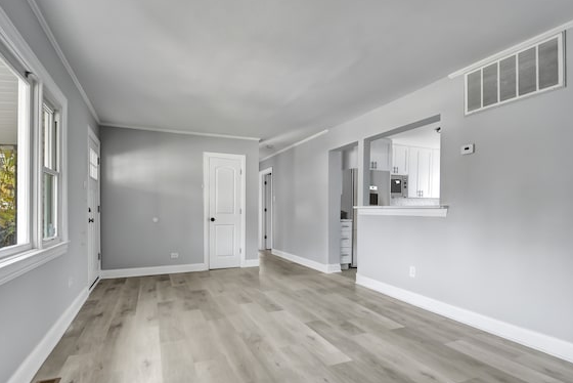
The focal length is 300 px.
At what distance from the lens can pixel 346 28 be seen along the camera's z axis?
238cm

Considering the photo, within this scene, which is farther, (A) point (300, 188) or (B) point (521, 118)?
(A) point (300, 188)

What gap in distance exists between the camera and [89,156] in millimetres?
4003

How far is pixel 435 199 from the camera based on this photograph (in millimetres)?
7109

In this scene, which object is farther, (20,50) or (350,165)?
(350,165)

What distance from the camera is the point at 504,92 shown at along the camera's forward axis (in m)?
2.79

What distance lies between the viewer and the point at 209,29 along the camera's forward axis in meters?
2.35

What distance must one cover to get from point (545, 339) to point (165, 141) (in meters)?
5.46

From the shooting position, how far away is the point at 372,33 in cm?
246

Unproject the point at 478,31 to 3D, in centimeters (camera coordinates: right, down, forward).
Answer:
(150, -126, 245)

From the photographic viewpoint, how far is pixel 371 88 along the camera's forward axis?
140 inches

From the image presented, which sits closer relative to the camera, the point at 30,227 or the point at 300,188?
the point at 30,227

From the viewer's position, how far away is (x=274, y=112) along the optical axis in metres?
4.41

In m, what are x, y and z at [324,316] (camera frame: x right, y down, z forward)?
(0.40, 1.31, 3.17)

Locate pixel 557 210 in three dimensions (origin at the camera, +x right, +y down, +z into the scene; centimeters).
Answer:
(211, 15, 245)

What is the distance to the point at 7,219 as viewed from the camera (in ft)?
5.79

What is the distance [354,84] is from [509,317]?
2.69m

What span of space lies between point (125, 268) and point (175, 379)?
346 cm

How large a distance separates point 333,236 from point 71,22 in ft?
14.5

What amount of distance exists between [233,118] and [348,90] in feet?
6.13

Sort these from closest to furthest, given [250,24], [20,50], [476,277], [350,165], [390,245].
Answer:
[20,50] < [250,24] < [476,277] < [390,245] < [350,165]

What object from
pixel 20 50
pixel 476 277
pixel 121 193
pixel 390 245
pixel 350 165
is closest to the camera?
pixel 20 50

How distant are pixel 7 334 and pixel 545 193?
3.84 m
